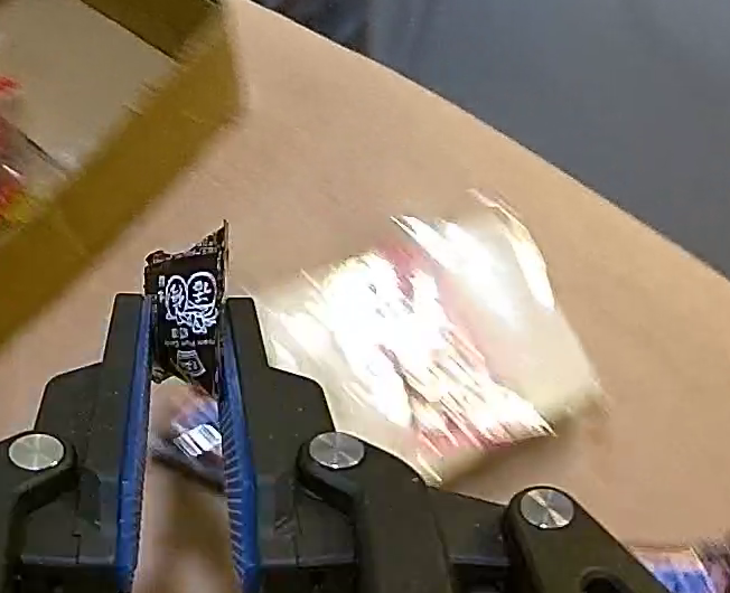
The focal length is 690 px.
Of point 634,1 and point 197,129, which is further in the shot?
point 634,1

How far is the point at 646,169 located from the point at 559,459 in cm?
66.8

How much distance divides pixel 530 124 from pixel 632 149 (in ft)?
0.496

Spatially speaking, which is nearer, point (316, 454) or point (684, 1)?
point (316, 454)

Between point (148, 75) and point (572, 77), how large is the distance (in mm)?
610

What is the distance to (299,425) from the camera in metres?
0.094

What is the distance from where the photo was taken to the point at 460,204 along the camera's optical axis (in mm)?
286

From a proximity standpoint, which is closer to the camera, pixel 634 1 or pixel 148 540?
pixel 148 540

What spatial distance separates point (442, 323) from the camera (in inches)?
8.92

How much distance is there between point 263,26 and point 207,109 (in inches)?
3.09

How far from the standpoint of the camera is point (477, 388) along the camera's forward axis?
0.721 feet

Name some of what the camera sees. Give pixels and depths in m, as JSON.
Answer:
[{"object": "box", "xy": [171, 131], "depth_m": 0.254}, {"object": "small black candy packet", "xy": [194, 304], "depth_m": 0.129}]

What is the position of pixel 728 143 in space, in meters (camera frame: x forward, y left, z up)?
(0.700, -0.424, 0.142)

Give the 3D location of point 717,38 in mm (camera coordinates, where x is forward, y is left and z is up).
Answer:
(604, -373, 227)

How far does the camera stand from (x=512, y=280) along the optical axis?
239 millimetres

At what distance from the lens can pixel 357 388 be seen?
210mm

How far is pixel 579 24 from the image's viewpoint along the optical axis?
702mm

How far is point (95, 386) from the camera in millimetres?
93
